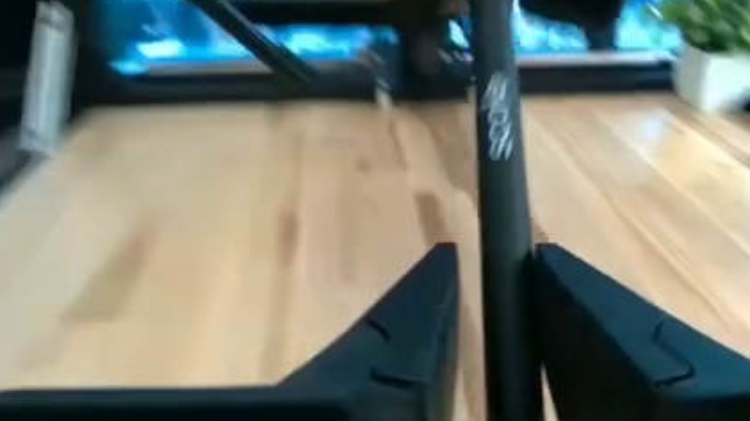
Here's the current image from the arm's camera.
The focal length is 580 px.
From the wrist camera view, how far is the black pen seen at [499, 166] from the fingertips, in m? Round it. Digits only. 0.02
